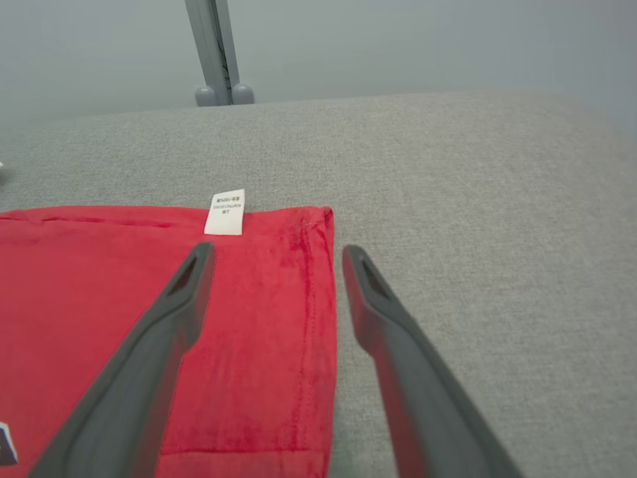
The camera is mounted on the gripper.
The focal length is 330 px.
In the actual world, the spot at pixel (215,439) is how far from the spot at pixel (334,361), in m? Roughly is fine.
0.07 m
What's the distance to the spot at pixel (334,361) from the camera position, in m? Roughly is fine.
0.16 m
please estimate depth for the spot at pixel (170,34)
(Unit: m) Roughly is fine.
0.50 m
